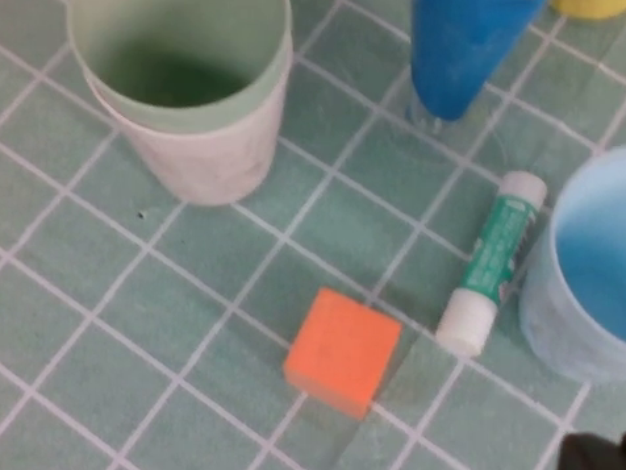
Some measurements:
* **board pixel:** not in view
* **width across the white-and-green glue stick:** 0.8 inches
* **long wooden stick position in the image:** not in frame
